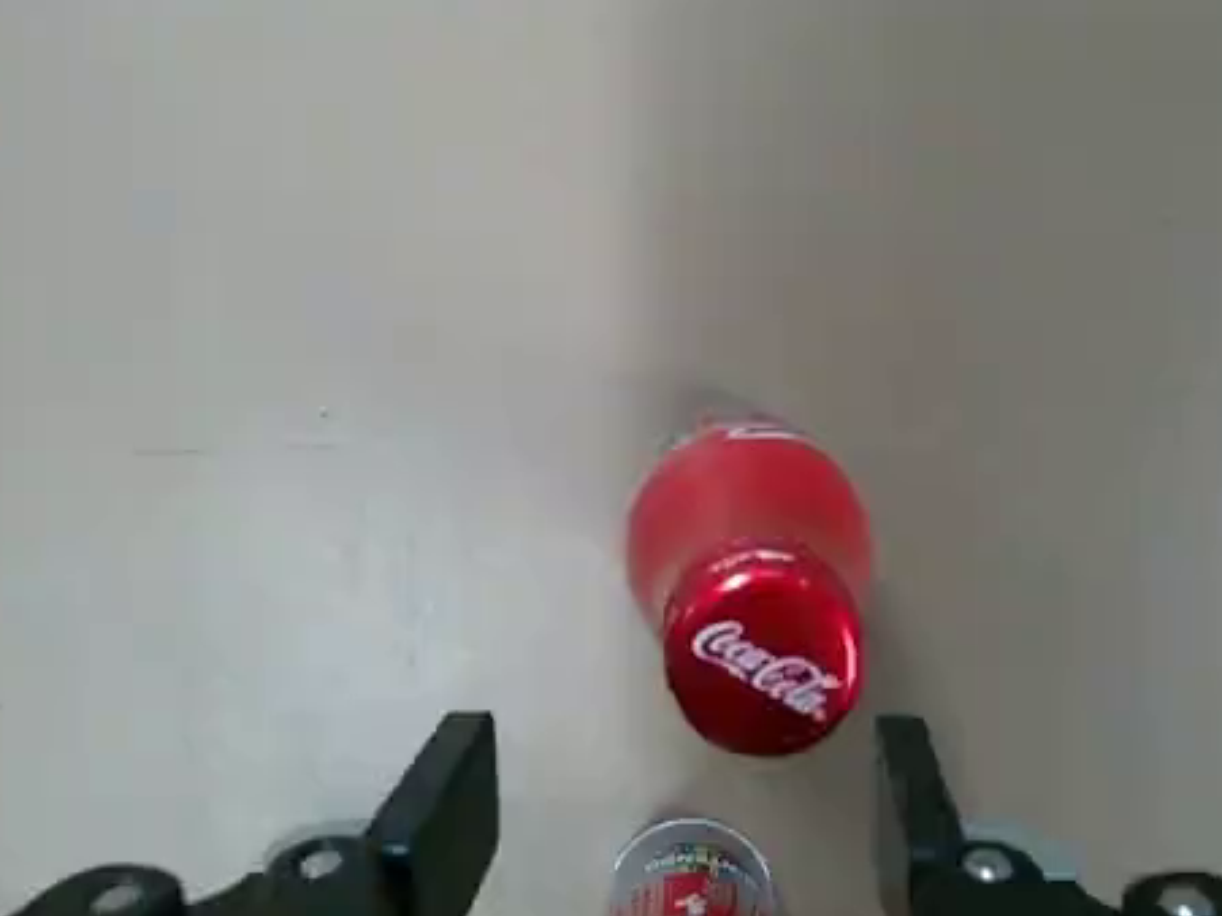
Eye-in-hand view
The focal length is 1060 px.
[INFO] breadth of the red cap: 2.8 cm
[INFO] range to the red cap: 14.7 cm
